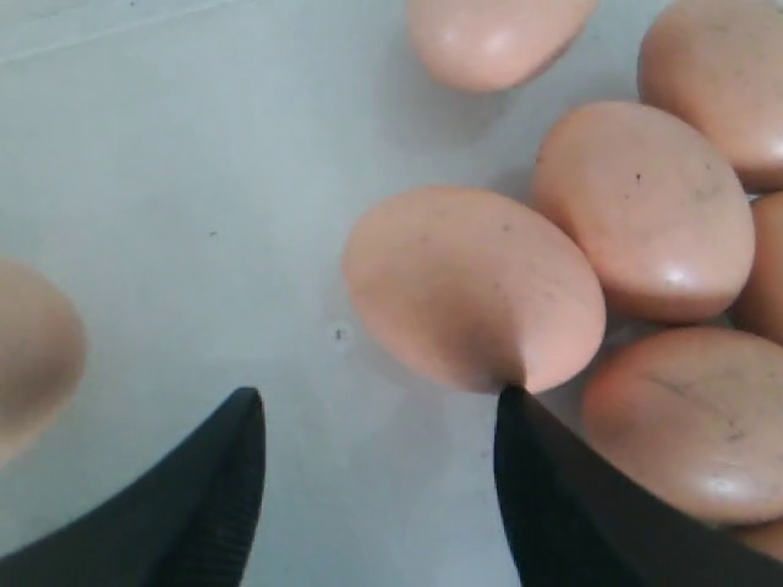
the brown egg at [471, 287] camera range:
12 cm.
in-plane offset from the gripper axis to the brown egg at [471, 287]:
2 cm to the right, 3 cm up.
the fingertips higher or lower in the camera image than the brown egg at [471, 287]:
Lower.
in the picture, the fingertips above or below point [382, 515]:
Above.
